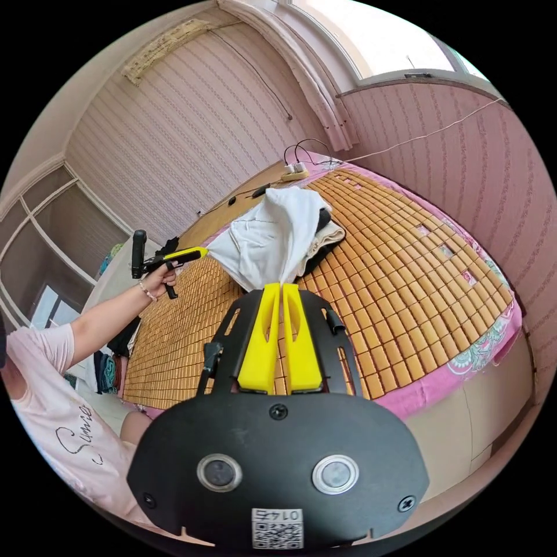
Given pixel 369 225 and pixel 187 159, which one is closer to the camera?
pixel 369 225

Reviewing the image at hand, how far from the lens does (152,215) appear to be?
1.74 metres

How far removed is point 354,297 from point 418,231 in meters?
0.25

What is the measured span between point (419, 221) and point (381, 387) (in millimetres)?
405

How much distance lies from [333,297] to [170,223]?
240.2 centimetres

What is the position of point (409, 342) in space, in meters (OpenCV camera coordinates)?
(0.229, 0.104, 0.219)

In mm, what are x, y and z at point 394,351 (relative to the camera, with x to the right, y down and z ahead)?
(202, 119, 228)

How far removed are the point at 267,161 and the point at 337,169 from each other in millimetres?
1204

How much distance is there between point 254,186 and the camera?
51.98 inches

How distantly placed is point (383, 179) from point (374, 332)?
0.57 meters

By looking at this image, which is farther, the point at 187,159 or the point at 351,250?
the point at 187,159

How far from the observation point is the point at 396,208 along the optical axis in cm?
37.8

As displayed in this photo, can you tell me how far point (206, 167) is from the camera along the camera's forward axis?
4.789 ft

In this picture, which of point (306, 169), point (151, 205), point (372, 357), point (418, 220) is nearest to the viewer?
point (372, 357)

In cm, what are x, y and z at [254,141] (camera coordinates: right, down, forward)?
(-26.5, -150.1, 132.4)

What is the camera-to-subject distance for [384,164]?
102.6 cm

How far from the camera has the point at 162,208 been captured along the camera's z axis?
1.71 m

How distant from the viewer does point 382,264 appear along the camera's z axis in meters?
0.33

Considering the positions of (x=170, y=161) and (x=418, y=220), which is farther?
(x=170, y=161)

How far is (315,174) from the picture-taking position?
2.669ft

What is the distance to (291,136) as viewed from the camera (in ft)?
4.31

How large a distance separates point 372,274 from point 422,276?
113 mm

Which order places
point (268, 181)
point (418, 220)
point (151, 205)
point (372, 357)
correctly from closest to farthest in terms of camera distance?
point (372, 357), point (418, 220), point (268, 181), point (151, 205)
